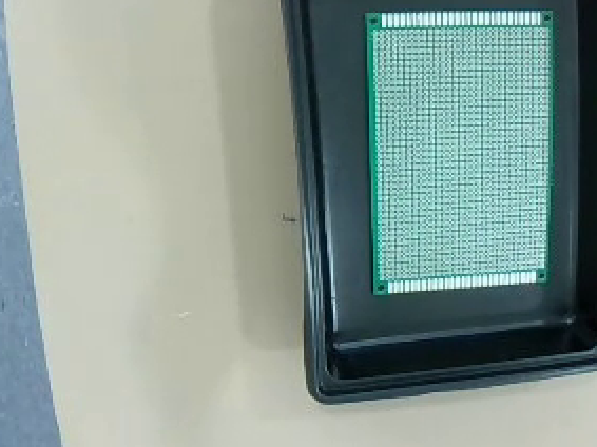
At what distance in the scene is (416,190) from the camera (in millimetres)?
317

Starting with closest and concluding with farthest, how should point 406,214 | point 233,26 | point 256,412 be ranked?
point 233,26, point 406,214, point 256,412

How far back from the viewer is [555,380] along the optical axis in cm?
34.8

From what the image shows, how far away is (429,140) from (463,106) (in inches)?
0.79

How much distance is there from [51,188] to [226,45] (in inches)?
3.76

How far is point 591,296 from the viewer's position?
0.318 meters

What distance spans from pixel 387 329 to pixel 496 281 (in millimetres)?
54

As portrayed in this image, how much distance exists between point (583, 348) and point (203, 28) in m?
0.212

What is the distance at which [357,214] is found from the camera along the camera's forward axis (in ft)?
1.043

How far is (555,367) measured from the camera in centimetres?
31.4

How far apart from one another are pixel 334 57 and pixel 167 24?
6.8 centimetres

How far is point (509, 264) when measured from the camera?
32.8 cm

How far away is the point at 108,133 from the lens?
0.307m

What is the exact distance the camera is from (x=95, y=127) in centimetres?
30.6

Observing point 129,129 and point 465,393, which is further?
point 465,393

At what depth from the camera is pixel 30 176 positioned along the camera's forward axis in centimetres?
31.0

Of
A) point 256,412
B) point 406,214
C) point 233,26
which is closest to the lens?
point 233,26

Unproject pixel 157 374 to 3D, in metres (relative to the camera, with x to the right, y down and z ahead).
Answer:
(-0.064, 0.068, 0.337)

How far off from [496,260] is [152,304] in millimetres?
152

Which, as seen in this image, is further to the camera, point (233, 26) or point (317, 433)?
point (317, 433)

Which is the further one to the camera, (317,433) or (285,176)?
(317,433)

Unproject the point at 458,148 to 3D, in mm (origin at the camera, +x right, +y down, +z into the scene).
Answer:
(67, -32, 313)

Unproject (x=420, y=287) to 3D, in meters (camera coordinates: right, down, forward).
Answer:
(0.054, 0.028, 0.329)
